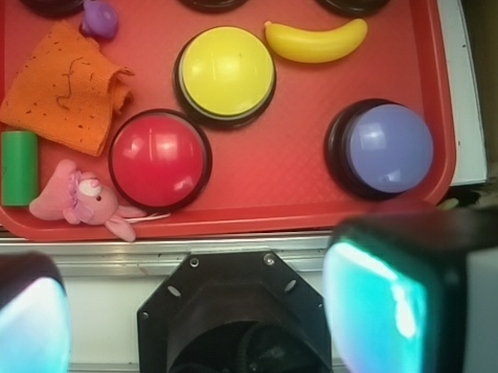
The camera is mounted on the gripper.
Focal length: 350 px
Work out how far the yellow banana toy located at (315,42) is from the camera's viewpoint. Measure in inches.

11.1 inches

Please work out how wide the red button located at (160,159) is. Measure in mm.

81 millimeters

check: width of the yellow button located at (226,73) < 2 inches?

no

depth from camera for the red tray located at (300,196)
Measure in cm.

29.6 centimeters

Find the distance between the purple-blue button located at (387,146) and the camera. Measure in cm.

26.6 centimeters

